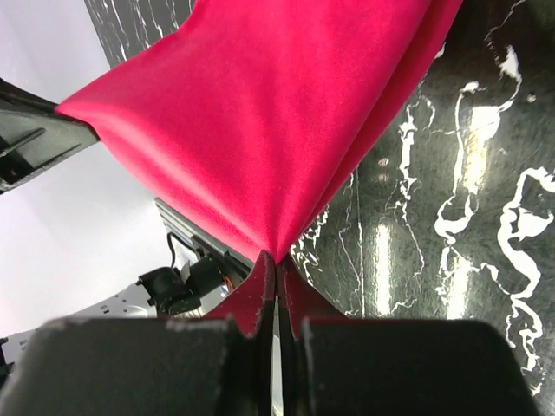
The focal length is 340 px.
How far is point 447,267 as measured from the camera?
9.57 inches

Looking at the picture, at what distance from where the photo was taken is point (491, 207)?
0.198 m

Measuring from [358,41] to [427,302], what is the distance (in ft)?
0.685

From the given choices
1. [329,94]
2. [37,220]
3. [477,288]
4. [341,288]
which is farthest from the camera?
[37,220]

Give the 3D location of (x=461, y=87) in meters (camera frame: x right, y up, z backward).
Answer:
(0.097, 0.067, -0.180)

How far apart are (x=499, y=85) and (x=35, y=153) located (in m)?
0.305

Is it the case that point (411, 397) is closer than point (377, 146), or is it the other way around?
point (411, 397)

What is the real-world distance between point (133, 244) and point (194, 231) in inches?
10.08

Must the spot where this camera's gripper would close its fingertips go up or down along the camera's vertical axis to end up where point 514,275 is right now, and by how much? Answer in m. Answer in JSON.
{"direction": "down", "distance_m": 0.019}

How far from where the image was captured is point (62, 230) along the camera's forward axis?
2.439 ft

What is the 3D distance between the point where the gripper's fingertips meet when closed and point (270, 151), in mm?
49

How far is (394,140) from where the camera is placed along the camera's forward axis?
0.229 m

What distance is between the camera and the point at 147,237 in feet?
2.895

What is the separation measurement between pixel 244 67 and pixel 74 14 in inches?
24.98

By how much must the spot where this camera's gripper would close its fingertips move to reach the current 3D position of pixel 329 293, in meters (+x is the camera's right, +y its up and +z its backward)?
(0.058, -0.074, -0.240)

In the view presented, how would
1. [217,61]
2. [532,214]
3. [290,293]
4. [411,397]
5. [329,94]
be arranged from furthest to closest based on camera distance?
[217,61], [532,214], [329,94], [290,293], [411,397]

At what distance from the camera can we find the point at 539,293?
7.81 inches

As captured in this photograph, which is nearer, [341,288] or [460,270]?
[460,270]

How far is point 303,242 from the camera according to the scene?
0.384 m

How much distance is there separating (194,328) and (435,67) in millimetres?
201

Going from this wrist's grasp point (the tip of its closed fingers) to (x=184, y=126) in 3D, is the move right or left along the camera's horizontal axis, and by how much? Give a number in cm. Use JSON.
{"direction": "left", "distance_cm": 5.1}

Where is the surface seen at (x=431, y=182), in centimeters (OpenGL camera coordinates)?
(9.9, 1.9, -22.2)

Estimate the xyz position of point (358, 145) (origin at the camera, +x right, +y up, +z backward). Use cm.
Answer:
(3.7, 3.2, -16.2)

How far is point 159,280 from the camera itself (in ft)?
1.899

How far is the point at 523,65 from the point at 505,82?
10 mm

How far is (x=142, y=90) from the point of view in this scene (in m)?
0.214

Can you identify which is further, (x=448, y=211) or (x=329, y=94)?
(x=448, y=211)
